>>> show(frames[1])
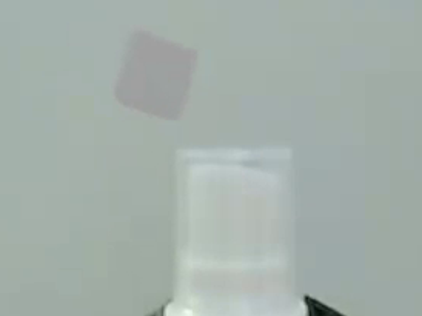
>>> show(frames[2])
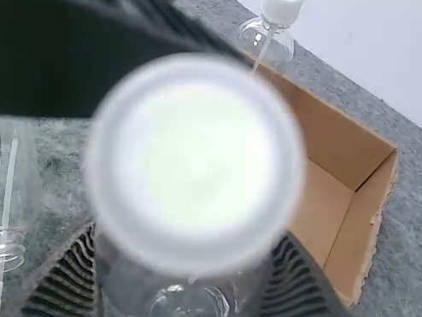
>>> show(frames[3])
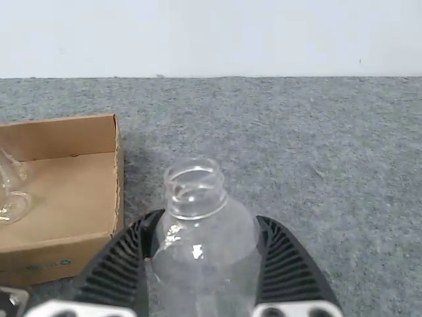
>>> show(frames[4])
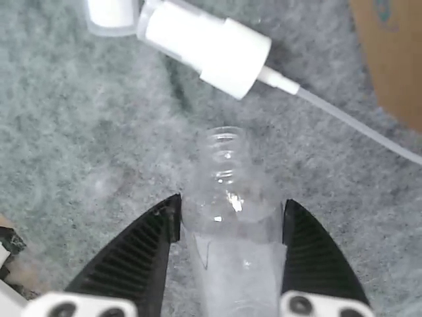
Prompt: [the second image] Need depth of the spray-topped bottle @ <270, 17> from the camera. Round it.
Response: ~24 centimetres

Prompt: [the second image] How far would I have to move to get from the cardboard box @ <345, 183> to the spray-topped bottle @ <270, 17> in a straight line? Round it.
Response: ~16 centimetres

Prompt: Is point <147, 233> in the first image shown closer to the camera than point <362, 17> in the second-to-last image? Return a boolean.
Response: false

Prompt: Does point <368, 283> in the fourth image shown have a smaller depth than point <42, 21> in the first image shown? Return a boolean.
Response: true

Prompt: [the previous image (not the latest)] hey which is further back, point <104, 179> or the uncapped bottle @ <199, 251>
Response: point <104, 179>

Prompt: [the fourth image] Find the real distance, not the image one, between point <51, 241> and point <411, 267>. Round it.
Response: ~20 centimetres

